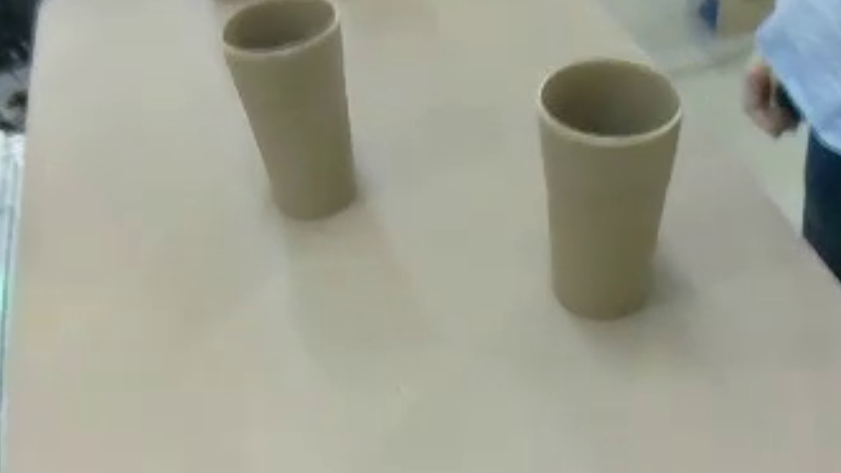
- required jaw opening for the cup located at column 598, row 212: 7.2 centimeters.
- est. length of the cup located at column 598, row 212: 17.2 centimeters.
